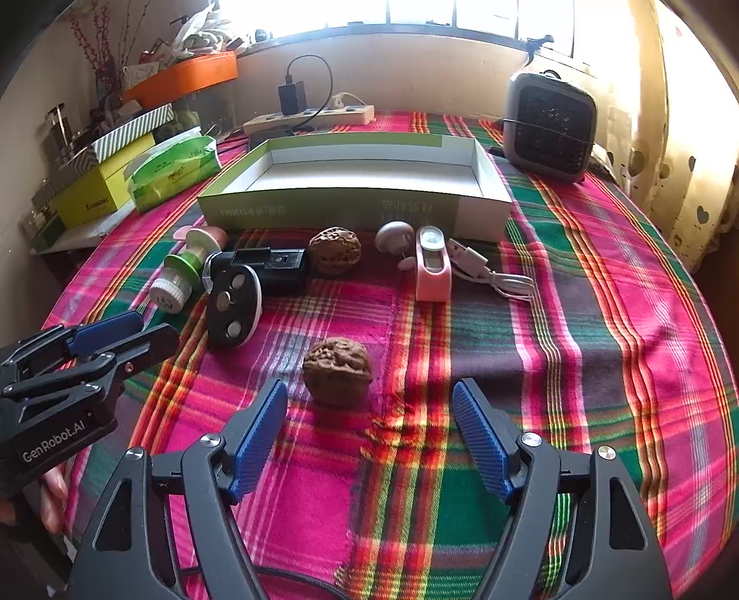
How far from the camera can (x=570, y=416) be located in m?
0.106

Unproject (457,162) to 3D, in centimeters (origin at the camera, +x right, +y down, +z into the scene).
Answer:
(9.9, -16.2, 27.2)

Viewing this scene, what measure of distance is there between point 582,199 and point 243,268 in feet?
1.168

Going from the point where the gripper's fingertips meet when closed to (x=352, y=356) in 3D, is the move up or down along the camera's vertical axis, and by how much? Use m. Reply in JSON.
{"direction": "up", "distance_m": 0.018}

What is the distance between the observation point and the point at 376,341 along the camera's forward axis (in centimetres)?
14.0

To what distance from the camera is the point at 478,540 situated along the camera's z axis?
0.077 meters

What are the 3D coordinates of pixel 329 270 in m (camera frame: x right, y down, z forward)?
(-0.023, -0.023, 0.165)

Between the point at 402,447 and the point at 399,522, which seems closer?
the point at 399,522

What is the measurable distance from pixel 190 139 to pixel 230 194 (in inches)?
8.61

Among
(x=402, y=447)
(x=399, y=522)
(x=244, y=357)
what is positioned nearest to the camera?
(x=399, y=522)

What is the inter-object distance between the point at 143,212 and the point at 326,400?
36.0cm

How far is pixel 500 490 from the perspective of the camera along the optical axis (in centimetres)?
6.1

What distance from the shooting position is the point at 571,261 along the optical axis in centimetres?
17.6

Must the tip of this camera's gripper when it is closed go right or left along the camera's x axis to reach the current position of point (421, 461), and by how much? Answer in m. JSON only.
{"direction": "right", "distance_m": 0.021}

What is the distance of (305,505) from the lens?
91 millimetres

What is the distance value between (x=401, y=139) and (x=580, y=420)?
294mm

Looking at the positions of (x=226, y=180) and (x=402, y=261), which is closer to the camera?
(x=402, y=261)

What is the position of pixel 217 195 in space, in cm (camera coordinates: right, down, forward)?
(-11.8, -8.9, 18.8)

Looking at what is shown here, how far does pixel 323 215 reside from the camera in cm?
19.1

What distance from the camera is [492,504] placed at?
0.086 metres

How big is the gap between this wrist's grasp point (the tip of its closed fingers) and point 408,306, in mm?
50

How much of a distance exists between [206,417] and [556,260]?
24.1 centimetres

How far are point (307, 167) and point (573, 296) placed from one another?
0.286m

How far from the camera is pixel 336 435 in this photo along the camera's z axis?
111mm

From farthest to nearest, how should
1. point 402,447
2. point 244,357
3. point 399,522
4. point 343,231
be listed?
point 343,231
point 244,357
point 402,447
point 399,522

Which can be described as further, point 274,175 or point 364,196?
point 274,175

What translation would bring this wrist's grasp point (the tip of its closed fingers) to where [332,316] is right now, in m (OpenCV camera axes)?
(-0.020, -0.033, 0.023)
